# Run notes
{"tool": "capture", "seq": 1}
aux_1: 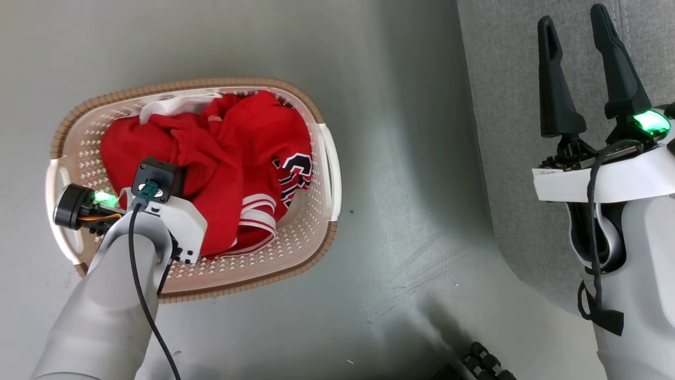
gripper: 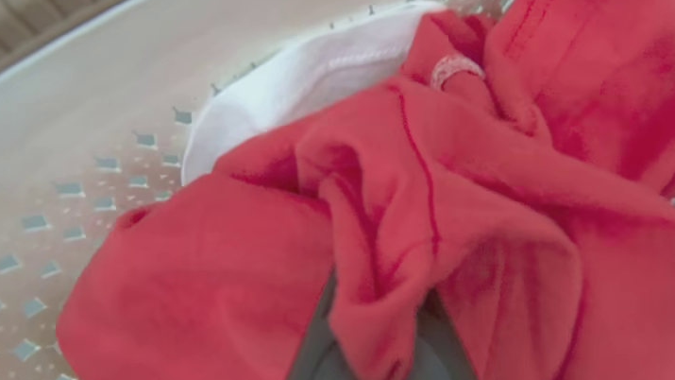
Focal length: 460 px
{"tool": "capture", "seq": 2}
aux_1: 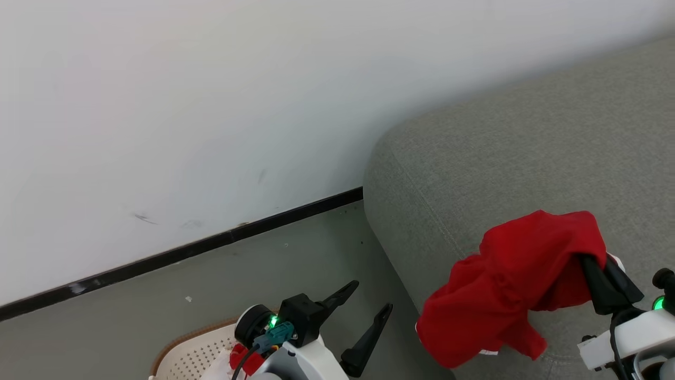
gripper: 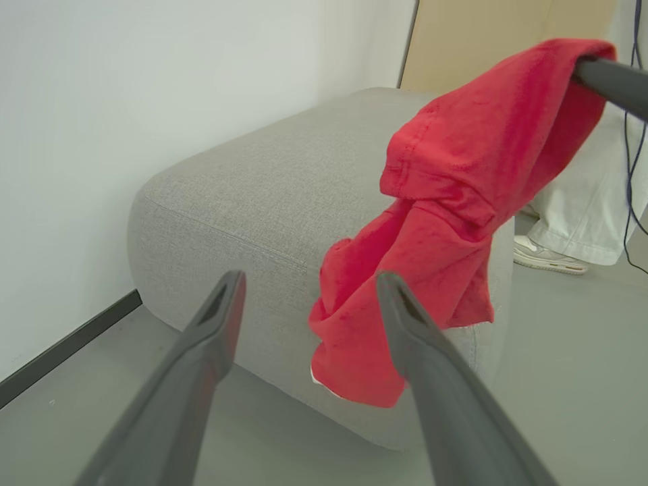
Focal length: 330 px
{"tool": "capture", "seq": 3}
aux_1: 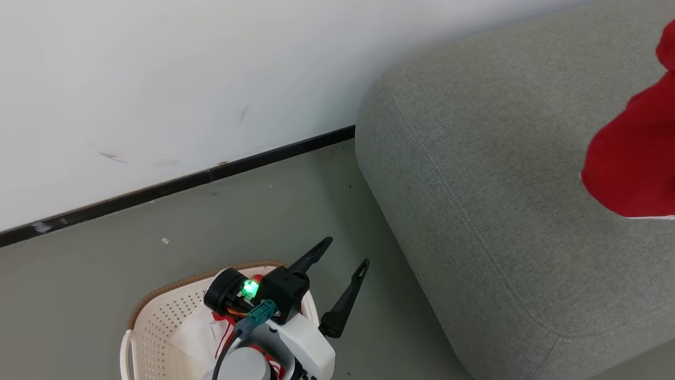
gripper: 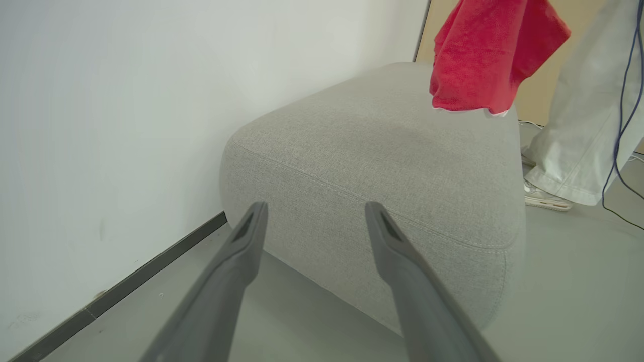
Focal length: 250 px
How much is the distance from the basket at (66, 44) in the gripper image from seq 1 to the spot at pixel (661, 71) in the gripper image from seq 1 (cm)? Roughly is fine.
~15 centimetres
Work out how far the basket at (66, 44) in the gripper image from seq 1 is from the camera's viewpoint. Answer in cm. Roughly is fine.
~10 centimetres
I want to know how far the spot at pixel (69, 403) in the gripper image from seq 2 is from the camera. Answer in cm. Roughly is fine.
~50 centimetres
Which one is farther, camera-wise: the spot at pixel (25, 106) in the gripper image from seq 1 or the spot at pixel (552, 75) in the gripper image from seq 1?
The spot at pixel (552, 75) in the gripper image from seq 1
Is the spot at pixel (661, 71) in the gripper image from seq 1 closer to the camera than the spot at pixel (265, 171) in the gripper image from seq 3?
Yes
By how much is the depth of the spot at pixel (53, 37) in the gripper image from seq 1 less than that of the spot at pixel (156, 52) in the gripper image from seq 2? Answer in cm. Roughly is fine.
40 centimetres
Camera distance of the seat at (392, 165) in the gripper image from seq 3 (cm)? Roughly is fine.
~37 centimetres
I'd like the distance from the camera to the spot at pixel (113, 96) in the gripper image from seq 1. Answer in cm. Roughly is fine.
~12 centimetres
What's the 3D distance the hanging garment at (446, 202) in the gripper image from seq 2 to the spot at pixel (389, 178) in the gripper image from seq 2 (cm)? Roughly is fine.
~4 centimetres
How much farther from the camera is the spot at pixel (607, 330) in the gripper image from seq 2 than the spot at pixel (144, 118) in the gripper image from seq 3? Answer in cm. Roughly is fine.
36 centimetres
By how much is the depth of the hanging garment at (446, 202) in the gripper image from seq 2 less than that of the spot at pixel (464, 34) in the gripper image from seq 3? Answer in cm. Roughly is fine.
5 centimetres
